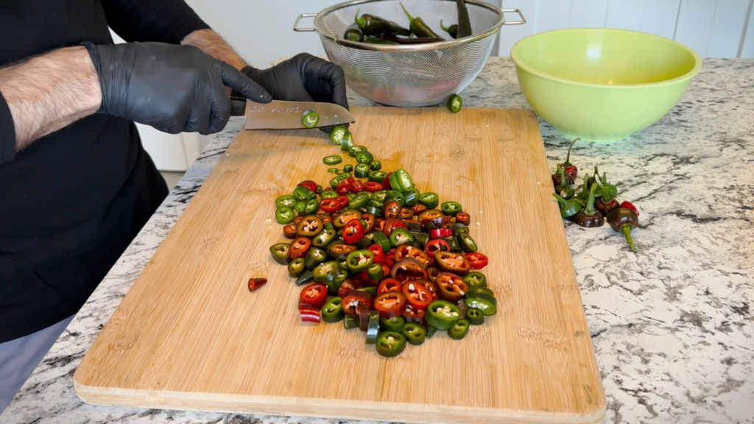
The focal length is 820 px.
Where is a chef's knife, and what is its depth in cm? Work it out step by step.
Location: (288, 114)
Edges: (230, 112), (353, 115)
Apparent span = sqrt((353 - 230)**2 + (115 - 112)**2) = 123 px
Physical span ~ 16.2 cm
Depth = focal length * physical span / apparent span = 820 * 16.2 / 123 = 108.0 cm
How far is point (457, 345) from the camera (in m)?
0.775
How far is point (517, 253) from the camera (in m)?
0.875
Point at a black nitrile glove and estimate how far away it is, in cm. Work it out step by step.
Location: (169, 85)
Edges: (97, 73), (271, 100)
Apparent span = sqrt((271 - 97)**2 + (100 - 73)**2) = 176 px
Physical span ~ 20.0 cm
Depth = focal length * physical span / apparent span = 820 * 20.0 / 176 = 93.2 cm
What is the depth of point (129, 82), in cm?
91.6
